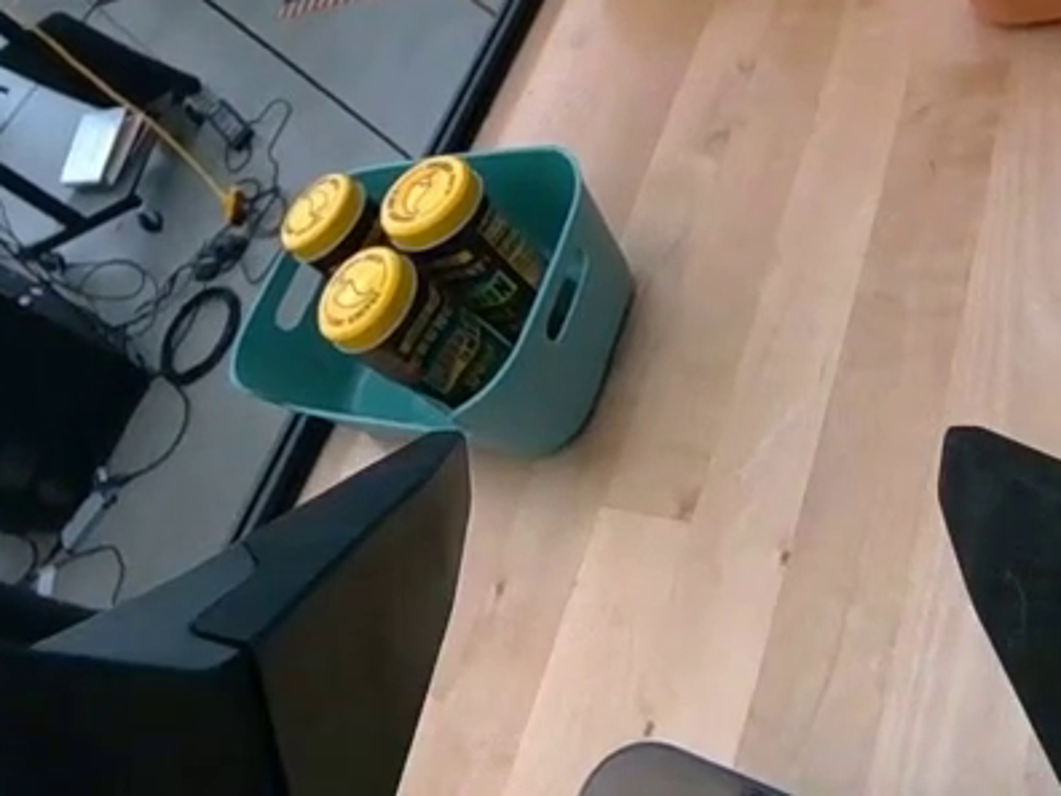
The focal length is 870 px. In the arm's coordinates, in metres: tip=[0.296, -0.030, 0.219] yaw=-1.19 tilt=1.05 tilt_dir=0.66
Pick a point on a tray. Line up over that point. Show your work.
Tray: at (550, 357)
Going straight down, the gripper lands at: (962, 767)
Gap right in the image ≈ -0.131 m
Gap up in the image ≈ 0.169 m
Image right, in the arm's axes = (cos(yaw), sin(yaw)) = (cos(-1.19), sin(-1.19)) = (0.372, -0.928)
Image up, in the arm's axes = (-sin(yaw), cos(yaw)) = (0.928, 0.372)
Move = gap right × image right + gap up × image up = -0.131 × (0.372, -0.928) + 0.169 × (0.928, 0.372) = (0.108, 0.184) m
Target = tip + move = (0.296, -0.030) + (0.108, 0.184) = (0.404, 0.154) m
Length of the move = √(0.108² + 0.184²) = 0.213 m
Lined up before moving (within 0.02 m)? 0.213 ≥ 0.02, so no
